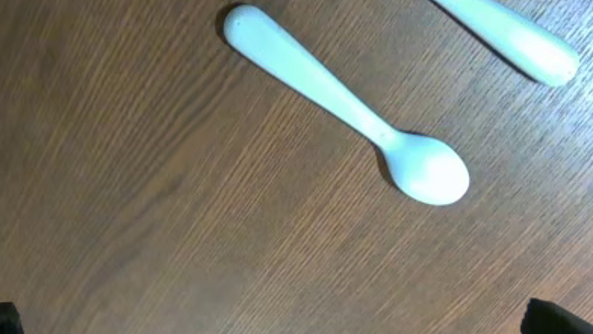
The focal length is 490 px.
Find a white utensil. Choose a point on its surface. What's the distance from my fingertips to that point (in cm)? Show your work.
Where the fingertips would meet: at (259, 330), depth ~ 9.5 cm
White utensil: at (427, 168), depth ~ 25.9 cm
Forward = object depth - fingertip depth = 25.9 - 9.5 = 16.4 cm
Right of the fingertips ~ 8.8 cm
Down from the fingertips ~ -2.5 cm
Total distance = sqrt(forward**2 + right**2 + down**2) = sqrt(16.4**2 + 8.8**2 + (-2.5)**2) = 18.8 cm
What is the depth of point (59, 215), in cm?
28.0
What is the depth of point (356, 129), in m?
0.26
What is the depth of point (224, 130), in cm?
26.2
